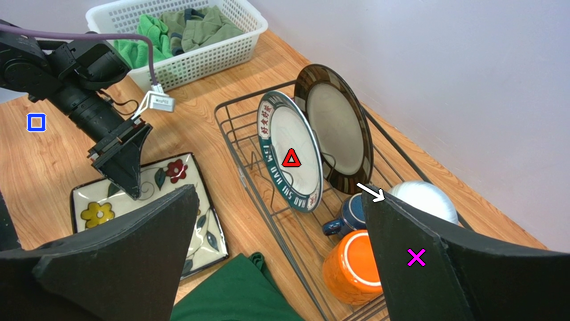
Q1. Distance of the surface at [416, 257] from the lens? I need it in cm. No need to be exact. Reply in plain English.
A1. The surface at [416, 257] sits about 9 cm away.

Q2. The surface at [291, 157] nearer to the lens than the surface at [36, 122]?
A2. yes

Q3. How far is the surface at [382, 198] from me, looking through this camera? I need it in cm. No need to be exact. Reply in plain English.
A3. 12 cm from the camera.

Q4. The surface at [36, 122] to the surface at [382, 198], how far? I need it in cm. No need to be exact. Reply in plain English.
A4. ~73 cm

